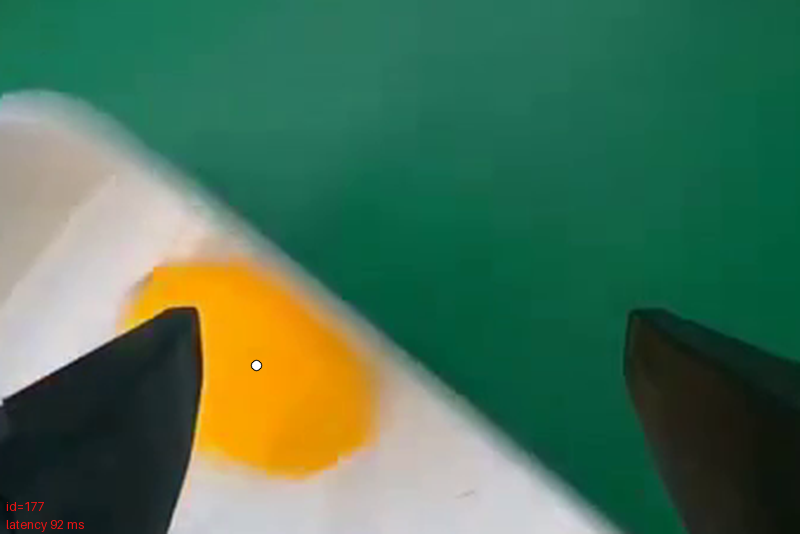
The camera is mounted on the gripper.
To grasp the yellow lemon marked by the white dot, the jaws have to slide left.
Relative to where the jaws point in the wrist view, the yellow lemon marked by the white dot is 0.036 metres down.
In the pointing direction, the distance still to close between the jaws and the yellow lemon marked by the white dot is 0.059 metres.
